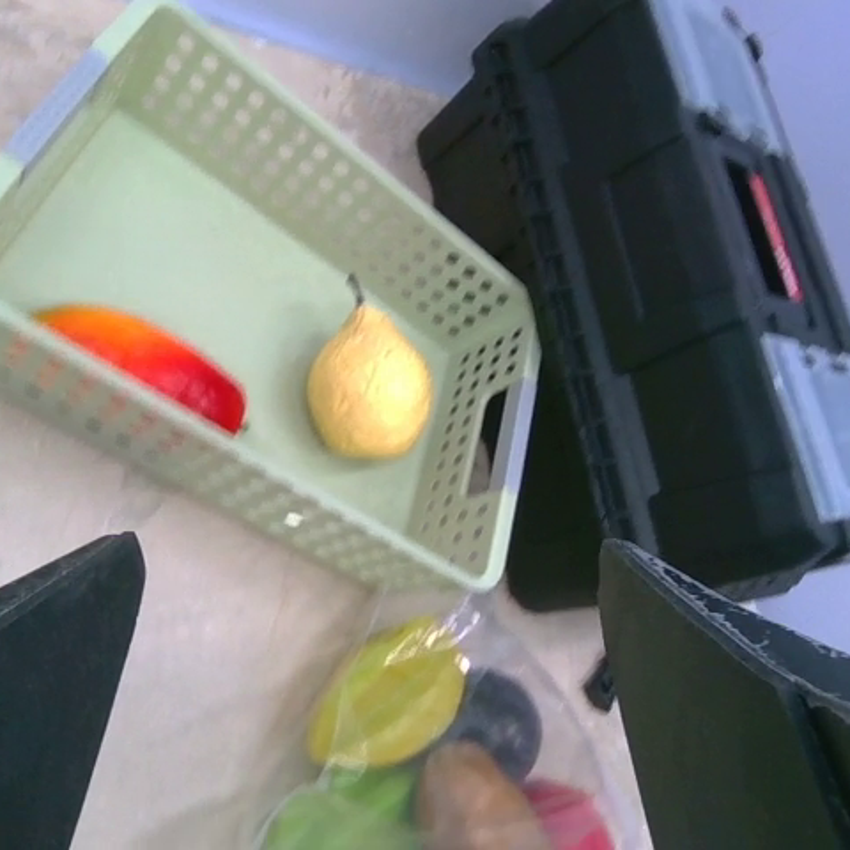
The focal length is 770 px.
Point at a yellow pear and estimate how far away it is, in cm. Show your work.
Pixel: (370, 372)
Edge pixels: (343, 456), (396, 328)
Size in the image = √((396 - 343)² + (456 - 328)²) = 139 px
Physical size ≈ 7.8 cm
Distance = focal length · physical size / size in the image = 770 · 7.8 / 139 = 43.2 cm
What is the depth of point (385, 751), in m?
0.37
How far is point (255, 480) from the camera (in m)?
0.36
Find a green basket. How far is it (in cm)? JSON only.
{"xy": [172, 202], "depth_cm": 44.5}
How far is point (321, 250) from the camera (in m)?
0.50
